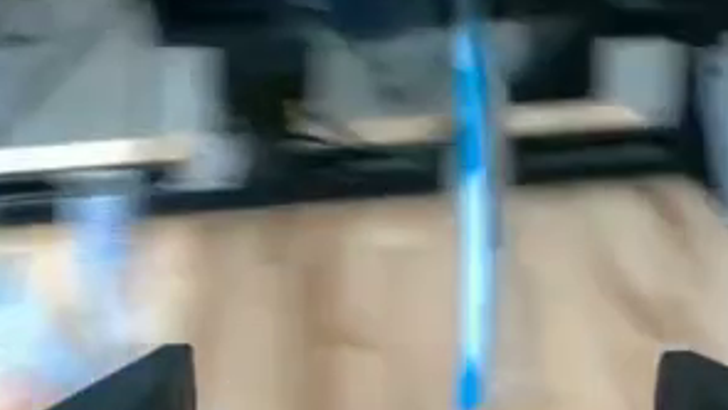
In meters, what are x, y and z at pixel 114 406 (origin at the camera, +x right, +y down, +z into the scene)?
(-0.027, 0.022, 0.084)

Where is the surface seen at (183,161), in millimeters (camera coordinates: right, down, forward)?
(-159, -38, 705)

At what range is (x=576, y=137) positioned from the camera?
2.295 ft

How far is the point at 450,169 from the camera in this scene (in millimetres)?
702

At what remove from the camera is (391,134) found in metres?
0.716

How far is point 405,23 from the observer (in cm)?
23.2

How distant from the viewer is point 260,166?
0.695 m

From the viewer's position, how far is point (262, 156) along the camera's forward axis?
692mm

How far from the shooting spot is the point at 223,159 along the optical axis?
69.4 centimetres

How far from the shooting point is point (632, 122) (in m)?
0.693

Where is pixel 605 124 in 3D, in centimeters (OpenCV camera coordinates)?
(21.0, -6.9, 70.0)

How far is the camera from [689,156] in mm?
673
